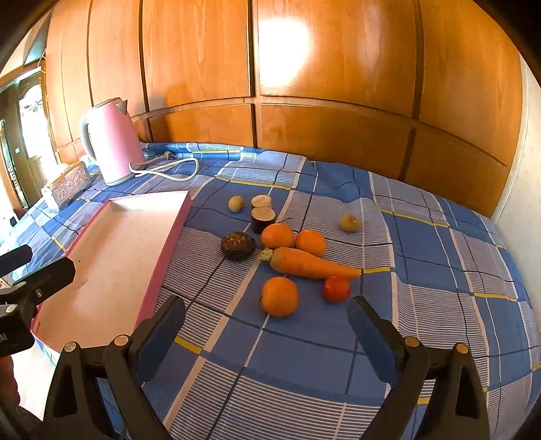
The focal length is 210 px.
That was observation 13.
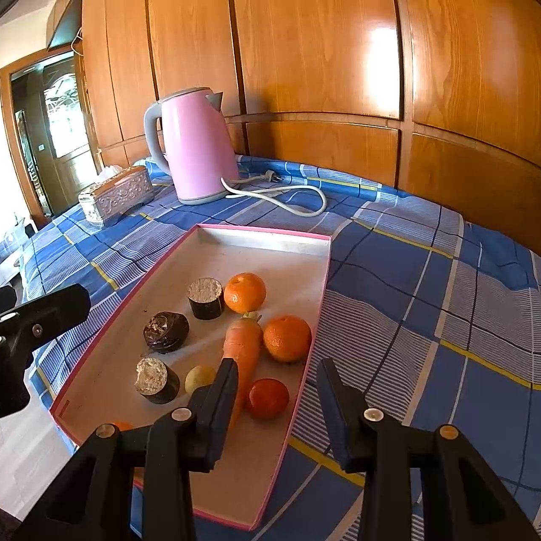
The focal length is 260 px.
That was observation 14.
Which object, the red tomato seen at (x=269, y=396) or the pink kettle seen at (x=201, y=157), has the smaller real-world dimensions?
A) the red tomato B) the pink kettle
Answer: A
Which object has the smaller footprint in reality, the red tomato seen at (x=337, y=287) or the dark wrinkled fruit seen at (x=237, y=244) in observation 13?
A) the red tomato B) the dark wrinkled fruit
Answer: A
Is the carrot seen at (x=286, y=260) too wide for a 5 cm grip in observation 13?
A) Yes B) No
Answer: B
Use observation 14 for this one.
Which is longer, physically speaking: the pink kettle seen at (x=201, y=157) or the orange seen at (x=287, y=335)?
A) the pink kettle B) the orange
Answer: A
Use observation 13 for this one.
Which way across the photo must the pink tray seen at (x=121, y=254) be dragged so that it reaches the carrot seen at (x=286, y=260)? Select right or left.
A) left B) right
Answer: B
